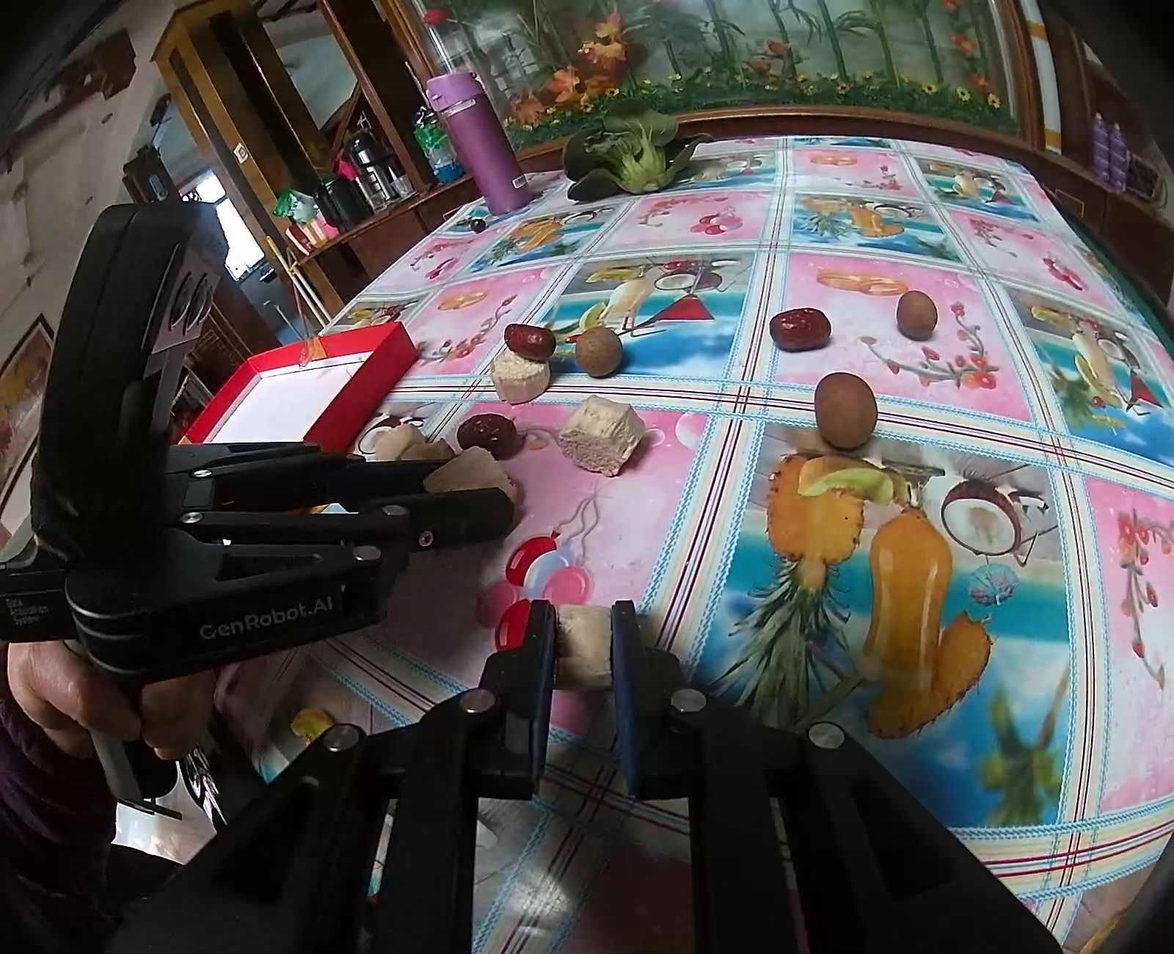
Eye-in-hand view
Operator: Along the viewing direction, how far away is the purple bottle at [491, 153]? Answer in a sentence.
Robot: The camera depth at the purple bottle at [491, 153] is 0.442 metres.
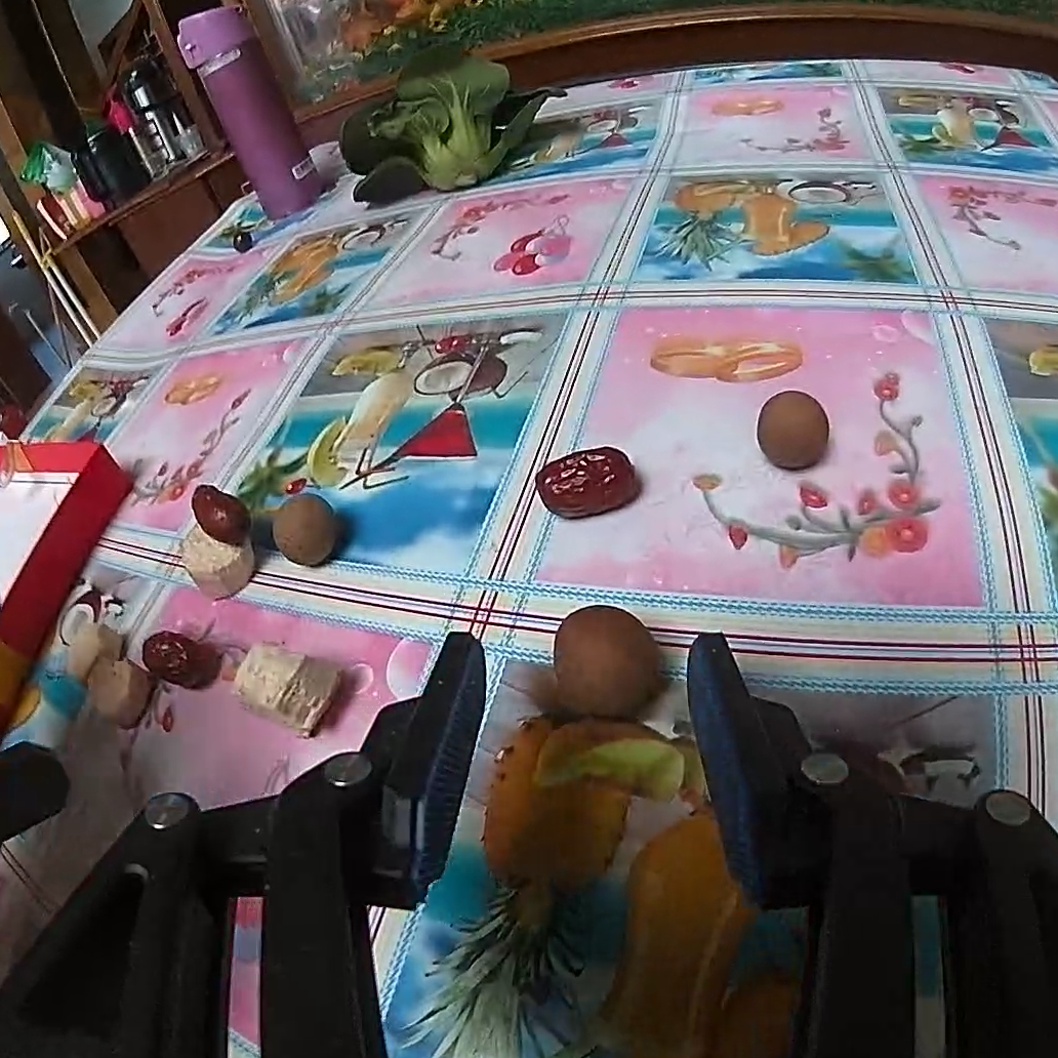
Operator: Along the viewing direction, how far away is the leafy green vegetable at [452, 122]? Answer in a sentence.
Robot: The camera depth at the leafy green vegetable at [452, 122] is 0.369 metres.
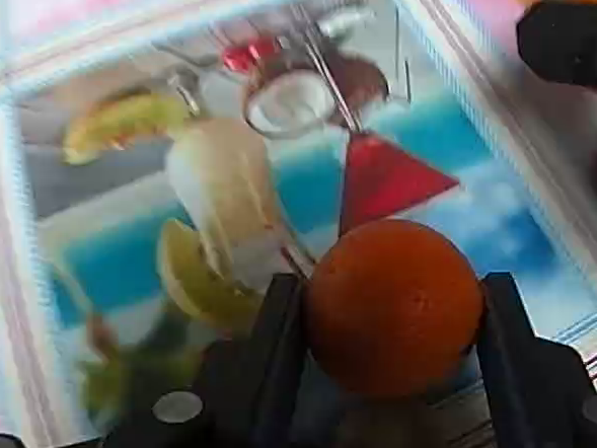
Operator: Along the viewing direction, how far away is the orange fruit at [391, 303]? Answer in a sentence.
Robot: The camera depth at the orange fruit at [391, 303] is 0.102 metres.
